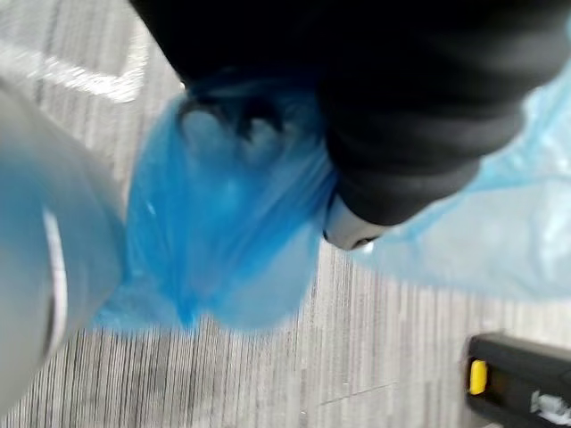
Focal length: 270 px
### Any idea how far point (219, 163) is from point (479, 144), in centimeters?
approximately 7.7 cm

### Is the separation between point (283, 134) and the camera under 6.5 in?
yep

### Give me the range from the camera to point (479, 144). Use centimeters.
approximately 5.0 cm

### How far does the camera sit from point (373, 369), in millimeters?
approximately 790 mm

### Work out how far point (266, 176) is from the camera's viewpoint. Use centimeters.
approximately 9.4 cm

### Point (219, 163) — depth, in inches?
approximately 3.8 in

